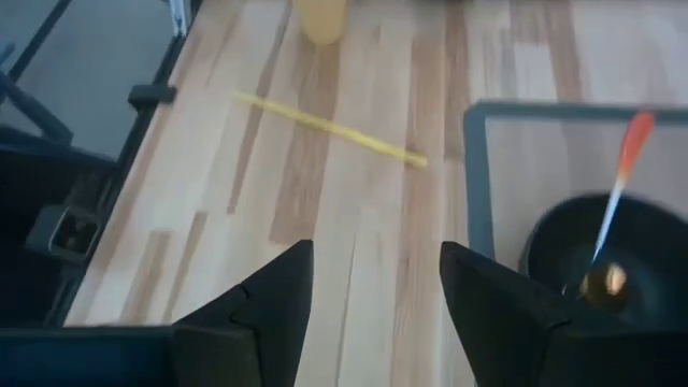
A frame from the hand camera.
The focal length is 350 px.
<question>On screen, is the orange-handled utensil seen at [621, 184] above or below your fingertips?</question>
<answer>above</answer>
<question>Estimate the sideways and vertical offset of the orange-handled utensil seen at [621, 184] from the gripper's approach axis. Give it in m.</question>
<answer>0.208m to the right, 0.032m down</answer>
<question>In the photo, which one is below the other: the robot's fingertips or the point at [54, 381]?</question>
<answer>the point at [54, 381]</answer>
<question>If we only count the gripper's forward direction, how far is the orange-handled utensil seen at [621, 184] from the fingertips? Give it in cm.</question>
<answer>16.4cm</answer>
